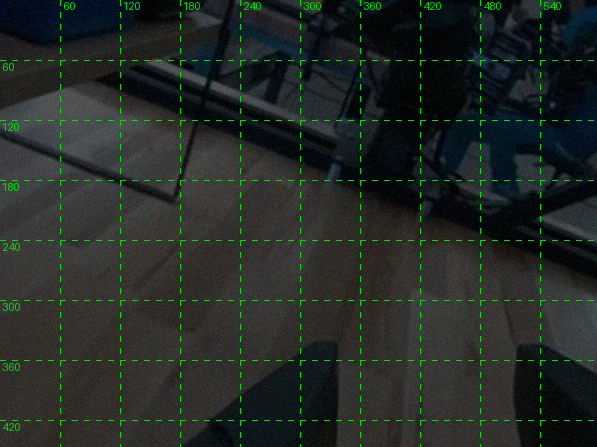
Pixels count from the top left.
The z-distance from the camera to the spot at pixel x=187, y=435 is 327 millimeters.
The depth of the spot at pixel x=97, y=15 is 331 millimeters.
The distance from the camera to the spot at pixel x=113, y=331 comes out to 384 millimeters.
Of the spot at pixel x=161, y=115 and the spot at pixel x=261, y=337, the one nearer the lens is the spot at pixel x=261, y=337.
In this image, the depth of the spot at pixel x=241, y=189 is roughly 631 millimeters.
